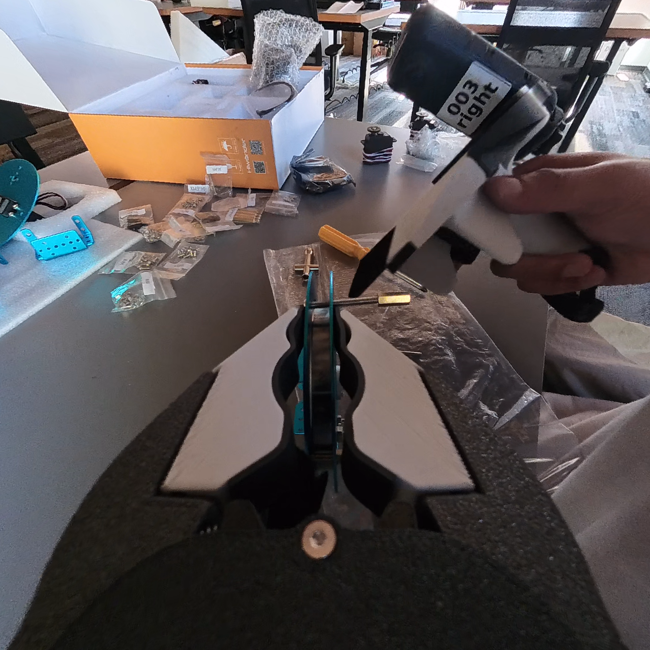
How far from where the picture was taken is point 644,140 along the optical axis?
105.28 inches

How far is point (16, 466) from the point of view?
7.94 inches

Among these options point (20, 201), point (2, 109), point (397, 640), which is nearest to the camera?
point (397, 640)

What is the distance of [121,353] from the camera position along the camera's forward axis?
0.264 m

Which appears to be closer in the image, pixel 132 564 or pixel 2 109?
pixel 132 564

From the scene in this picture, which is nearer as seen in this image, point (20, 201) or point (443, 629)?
point (443, 629)

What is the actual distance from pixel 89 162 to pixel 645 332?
0.848 m

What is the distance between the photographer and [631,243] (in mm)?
179

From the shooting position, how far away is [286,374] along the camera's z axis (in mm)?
97

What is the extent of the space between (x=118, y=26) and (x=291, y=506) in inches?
35.01

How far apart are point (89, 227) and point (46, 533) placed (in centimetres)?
35.0

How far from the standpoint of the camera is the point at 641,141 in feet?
8.649

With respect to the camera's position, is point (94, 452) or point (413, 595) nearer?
point (413, 595)

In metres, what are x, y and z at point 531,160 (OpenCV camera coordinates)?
(0.126, -0.099, 0.196)

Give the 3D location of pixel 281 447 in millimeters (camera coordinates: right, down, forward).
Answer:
(-10, 29, 70)

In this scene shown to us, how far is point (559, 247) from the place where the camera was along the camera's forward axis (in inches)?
7.55

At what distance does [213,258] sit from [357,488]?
330mm

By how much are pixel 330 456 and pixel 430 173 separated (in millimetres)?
494

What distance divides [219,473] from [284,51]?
0.696 meters

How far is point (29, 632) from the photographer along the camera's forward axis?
42 mm

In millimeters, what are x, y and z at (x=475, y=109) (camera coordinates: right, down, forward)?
(103, -146, 222)

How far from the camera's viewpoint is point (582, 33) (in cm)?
153.1

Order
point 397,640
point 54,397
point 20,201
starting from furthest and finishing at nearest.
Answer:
point 20,201, point 54,397, point 397,640
